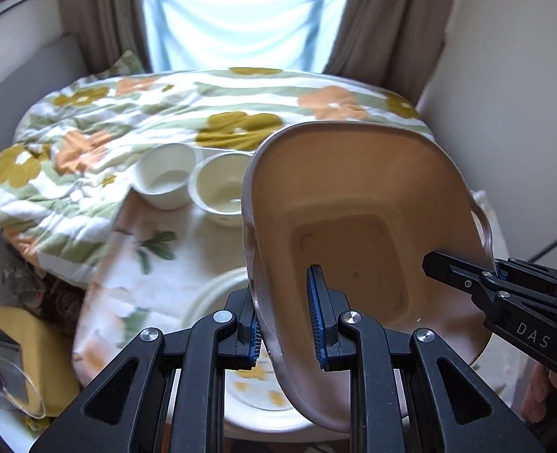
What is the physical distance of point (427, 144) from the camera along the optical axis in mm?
148

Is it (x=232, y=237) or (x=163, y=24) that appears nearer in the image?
(x=232, y=237)

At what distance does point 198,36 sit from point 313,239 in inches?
60.21

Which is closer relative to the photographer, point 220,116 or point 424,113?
point 220,116

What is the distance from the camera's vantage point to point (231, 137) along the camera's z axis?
0.828 m

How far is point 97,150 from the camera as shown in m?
0.752

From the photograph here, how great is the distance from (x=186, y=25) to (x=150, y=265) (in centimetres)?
144.8

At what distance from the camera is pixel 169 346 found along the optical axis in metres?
0.069

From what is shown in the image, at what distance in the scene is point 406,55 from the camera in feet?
3.032

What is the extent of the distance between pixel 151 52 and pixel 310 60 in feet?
3.392

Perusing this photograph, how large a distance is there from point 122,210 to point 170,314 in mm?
192

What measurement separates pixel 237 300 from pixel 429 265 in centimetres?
15.2

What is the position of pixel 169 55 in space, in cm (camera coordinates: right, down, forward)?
(-70.6, -105.9, 113.5)

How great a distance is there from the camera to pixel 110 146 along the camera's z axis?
771mm

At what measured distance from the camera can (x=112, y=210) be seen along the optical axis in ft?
1.967

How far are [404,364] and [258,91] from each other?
1180mm

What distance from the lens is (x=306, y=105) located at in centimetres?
98.2

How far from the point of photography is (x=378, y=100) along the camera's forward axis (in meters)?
1.070

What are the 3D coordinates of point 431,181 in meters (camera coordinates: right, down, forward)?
(0.120, -0.034, 0.160)

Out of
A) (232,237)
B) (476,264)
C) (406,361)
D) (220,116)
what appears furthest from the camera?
(220,116)

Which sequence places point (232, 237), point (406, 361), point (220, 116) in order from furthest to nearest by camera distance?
point (220, 116), point (232, 237), point (406, 361)

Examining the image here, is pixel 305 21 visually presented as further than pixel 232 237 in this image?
Yes

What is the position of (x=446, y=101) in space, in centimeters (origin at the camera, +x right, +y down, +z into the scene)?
(85.0, -61.6, 88.3)
